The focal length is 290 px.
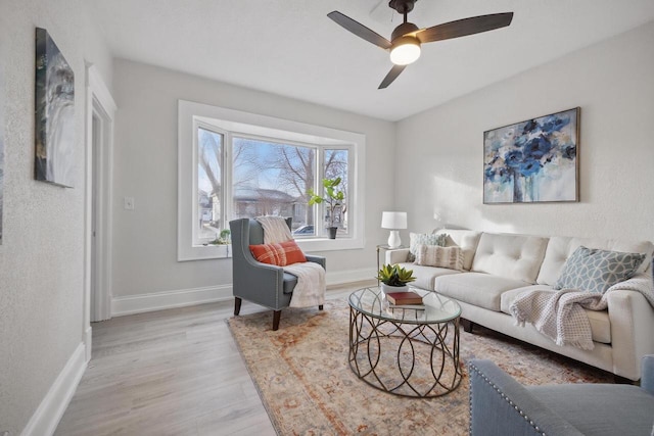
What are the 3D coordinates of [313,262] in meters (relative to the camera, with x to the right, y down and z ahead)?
(-0.15, 0.48, 3.14)

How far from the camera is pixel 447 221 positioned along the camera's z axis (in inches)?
156

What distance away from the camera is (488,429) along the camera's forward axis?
0.85 meters

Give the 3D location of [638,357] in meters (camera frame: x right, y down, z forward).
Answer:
(1.77, 0.80, 1.67)

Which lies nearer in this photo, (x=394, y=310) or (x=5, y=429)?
(x=5, y=429)

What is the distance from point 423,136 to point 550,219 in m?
2.02

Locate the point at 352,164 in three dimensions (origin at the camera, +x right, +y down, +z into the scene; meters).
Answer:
(0.39, -0.83, 4.61)

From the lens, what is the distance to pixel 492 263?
9.71ft

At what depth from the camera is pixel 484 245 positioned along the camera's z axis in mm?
3145

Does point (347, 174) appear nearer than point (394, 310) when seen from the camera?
No

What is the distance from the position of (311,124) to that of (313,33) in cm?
159

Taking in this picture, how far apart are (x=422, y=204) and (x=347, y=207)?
1121 millimetres

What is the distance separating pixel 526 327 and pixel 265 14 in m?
3.04

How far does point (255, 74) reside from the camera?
3.19m

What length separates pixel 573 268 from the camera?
2.22 m

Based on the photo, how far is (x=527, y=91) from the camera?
3.06 metres

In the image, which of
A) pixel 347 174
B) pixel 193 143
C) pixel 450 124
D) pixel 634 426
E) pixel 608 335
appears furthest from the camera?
pixel 347 174

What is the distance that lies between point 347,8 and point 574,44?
6.81 ft

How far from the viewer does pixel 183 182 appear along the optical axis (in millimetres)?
3195

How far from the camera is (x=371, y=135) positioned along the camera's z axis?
15.2 feet

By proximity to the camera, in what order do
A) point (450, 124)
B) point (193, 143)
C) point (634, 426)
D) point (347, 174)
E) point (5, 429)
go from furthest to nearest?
point (347, 174) > point (450, 124) > point (193, 143) > point (5, 429) > point (634, 426)

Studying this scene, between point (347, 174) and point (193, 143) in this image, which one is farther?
point (347, 174)

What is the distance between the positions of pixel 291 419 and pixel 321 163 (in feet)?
11.7
